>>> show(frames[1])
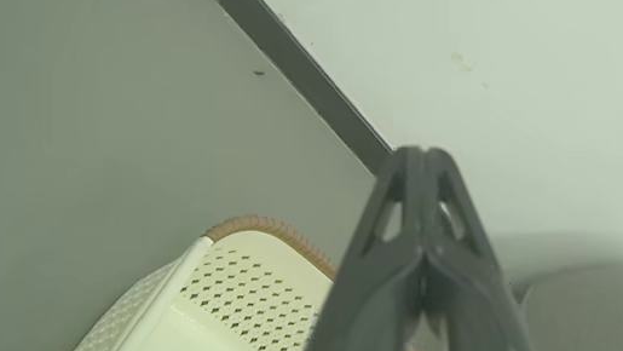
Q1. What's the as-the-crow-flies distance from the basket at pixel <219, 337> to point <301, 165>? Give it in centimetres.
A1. 23.4

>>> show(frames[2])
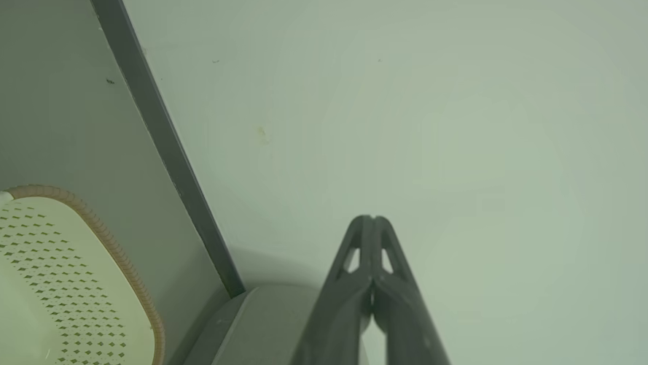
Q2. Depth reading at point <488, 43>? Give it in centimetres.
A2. 47.4

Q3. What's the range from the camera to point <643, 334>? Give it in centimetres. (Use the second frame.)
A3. 62.6

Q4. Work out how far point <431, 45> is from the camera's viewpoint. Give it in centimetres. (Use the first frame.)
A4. 63.8

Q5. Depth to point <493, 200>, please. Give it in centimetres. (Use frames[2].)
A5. 58.2

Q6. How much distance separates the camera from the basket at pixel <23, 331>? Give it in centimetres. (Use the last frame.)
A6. 44.1

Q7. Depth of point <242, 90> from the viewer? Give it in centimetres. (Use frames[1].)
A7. 69.1

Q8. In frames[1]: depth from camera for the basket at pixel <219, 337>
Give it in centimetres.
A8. 56.3

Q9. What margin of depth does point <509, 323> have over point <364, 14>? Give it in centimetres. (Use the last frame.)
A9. 20.4

